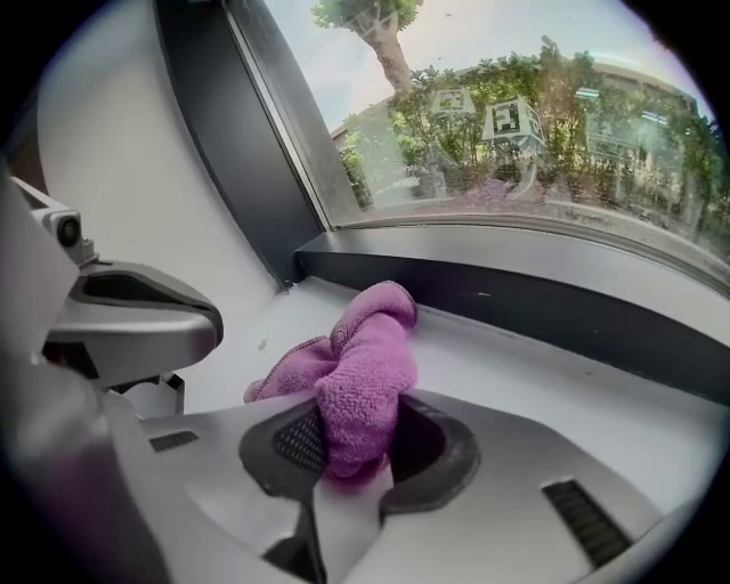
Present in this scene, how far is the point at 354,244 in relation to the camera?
0.629ft

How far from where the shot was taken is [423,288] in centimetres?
13.8

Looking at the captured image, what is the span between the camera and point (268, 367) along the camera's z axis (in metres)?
0.168

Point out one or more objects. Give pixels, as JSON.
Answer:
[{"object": "cloth", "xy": [364, 371]}]

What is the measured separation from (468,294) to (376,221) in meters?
0.166

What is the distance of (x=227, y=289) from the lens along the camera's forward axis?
0.788 ft

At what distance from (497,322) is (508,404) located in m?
0.056

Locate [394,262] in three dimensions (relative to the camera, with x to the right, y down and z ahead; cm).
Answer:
(2.3, -2.7, 14.3)

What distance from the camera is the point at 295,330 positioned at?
20.2 centimetres

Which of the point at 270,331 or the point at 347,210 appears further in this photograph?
the point at 347,210

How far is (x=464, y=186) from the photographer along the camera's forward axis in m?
0.150

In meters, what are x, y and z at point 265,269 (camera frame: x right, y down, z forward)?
(-0.179, -0.046, 0.279)

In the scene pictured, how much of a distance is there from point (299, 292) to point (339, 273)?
0.307 ft

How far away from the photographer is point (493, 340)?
4.22 inches

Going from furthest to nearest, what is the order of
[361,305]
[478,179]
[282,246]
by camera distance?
[282,246], [478,179], [361,305]

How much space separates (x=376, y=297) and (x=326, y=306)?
11.4 centimetres

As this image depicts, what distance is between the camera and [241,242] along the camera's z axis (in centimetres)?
23.9

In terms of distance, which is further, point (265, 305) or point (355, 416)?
point (265, 305)
